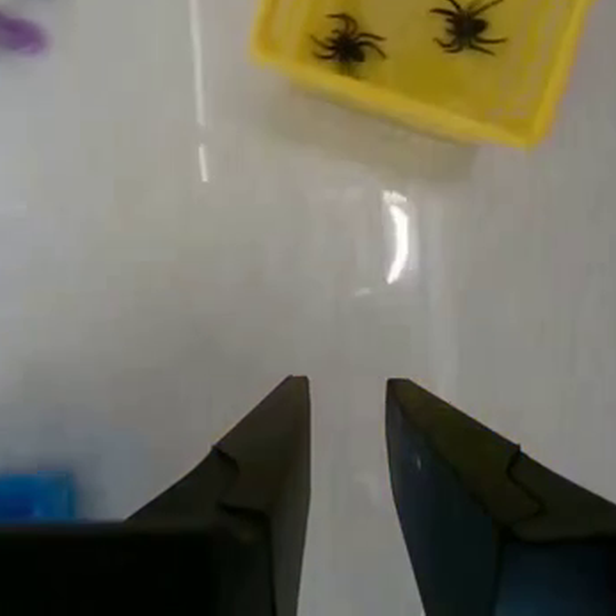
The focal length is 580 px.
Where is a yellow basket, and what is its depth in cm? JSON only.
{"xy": [473, 94], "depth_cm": 25.6}
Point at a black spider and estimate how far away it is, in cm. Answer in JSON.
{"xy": [467, 27], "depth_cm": 25.7}
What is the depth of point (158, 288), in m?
0.261
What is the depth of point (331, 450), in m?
0.264
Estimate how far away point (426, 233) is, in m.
0.263
